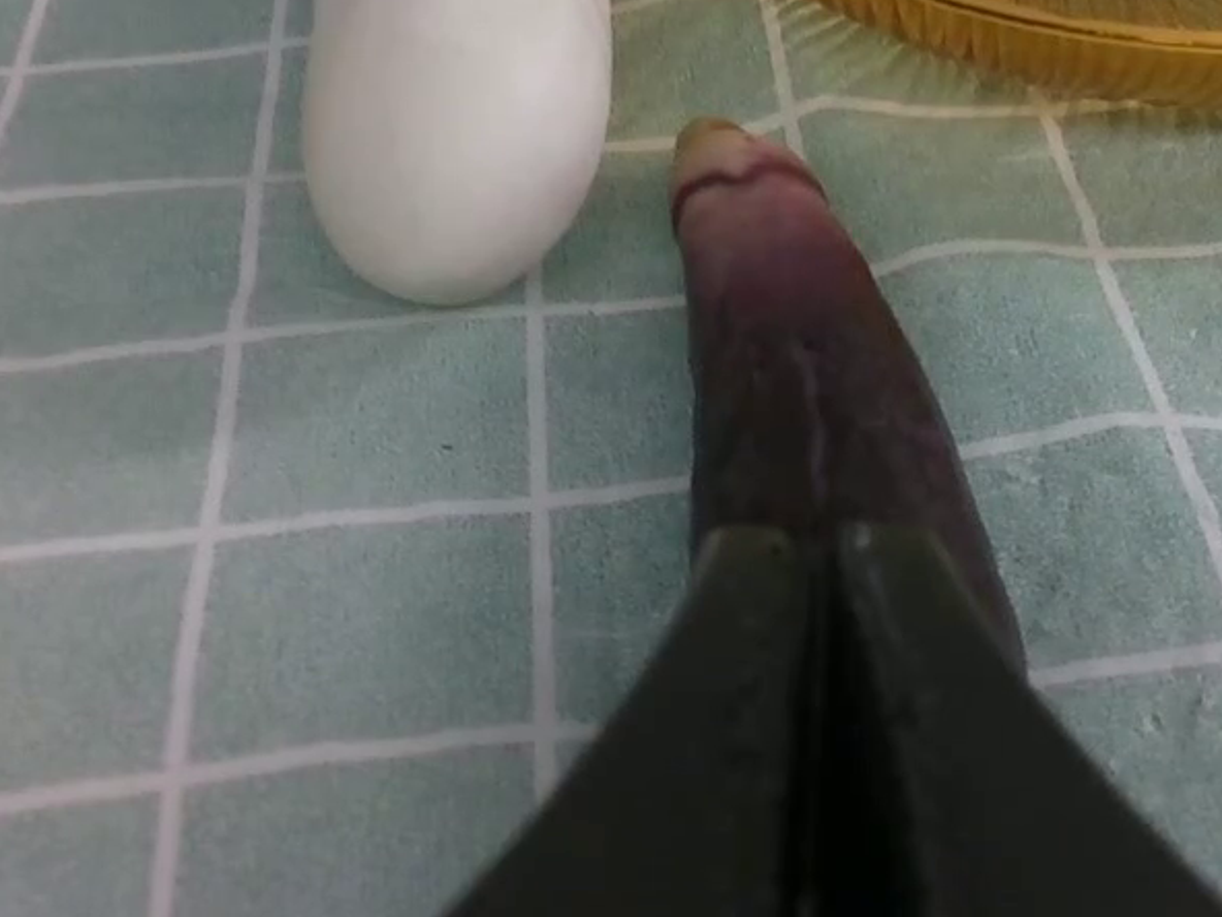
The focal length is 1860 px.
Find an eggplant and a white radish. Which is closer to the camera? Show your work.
Eggplant: at (828, 455), depth ~ 22.9 cm
White radish: at (463, 1), depth ~ 27.4 cm
Comparison: 22.9 < 27.4
Answer: eggplant
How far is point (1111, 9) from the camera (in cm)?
35.4
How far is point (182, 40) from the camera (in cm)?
35.2
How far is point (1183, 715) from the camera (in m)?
0.242
